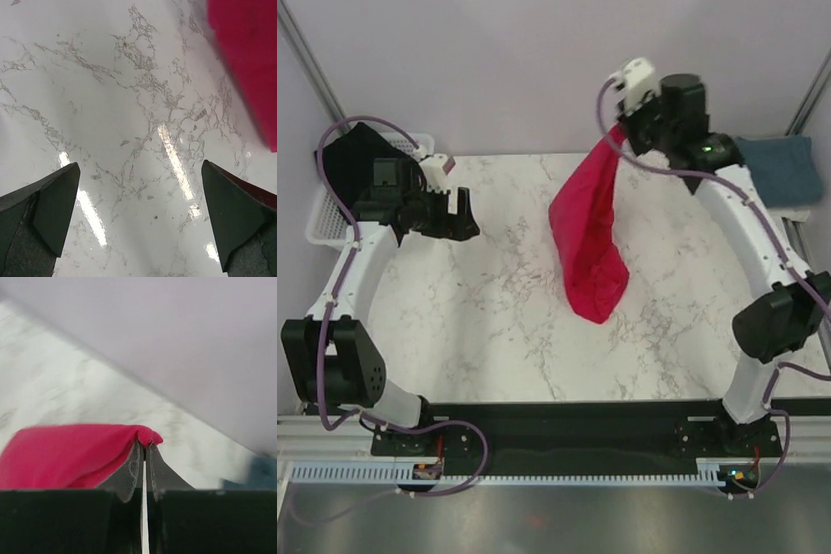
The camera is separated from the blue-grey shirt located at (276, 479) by 465mm.
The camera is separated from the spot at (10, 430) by 456mm.
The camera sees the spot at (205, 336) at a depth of 385mm.
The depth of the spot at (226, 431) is 565mm.
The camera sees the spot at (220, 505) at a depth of 32mm.
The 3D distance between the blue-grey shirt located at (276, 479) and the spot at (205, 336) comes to 338mm.
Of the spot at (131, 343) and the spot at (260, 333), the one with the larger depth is the spot at (131, 343).
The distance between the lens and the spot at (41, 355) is 528mm.
